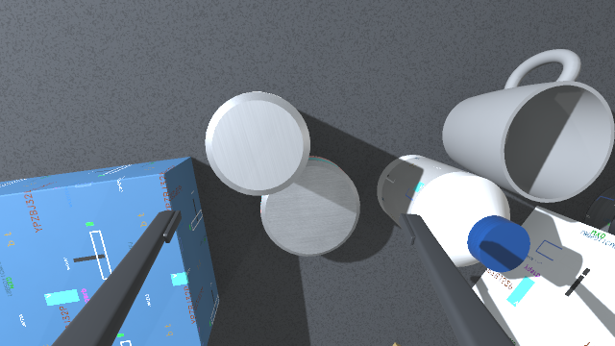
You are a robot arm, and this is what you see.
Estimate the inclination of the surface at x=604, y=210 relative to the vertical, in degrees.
0 degrees.
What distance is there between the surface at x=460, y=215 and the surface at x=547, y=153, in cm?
13.1 centimetres.
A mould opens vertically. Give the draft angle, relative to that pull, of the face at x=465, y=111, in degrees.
6 degrees.
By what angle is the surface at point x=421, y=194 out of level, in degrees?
90 degrees.
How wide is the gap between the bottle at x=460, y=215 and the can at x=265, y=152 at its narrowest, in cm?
8.9 centimetres.
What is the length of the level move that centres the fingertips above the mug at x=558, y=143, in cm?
18.4 centimetres.
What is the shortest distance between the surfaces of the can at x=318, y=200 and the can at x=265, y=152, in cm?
0.8 centimetres.
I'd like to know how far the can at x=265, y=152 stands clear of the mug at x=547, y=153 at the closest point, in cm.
13.1 centimetres.
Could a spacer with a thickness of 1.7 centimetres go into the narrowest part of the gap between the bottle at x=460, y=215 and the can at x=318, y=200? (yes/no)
Yes.
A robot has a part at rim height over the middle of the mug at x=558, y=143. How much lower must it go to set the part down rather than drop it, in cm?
9.1 centimetres.
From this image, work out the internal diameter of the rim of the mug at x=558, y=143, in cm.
7.7 centimetres.
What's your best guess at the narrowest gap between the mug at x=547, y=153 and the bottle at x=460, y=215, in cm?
0.7 centimetres.
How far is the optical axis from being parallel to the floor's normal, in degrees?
13 degrees.
